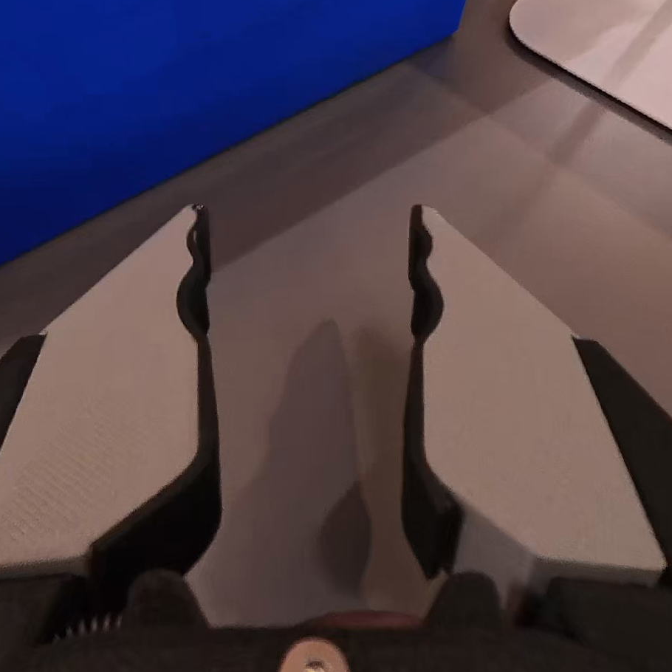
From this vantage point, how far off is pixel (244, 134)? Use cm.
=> Pixel (244, 134) sits about 24.3 centimeters away.
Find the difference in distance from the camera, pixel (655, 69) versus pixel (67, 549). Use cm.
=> Close to 19.0 centimeters.
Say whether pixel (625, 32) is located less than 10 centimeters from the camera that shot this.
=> No.
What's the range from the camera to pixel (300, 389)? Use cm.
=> Estimated at 19.5 centimeters.
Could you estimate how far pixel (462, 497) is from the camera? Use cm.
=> About 7.2 centimeters from the camera.
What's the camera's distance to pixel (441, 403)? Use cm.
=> About 8.3 centimeters.
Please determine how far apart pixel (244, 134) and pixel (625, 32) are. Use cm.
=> That's roughly 18.4 centimeters.
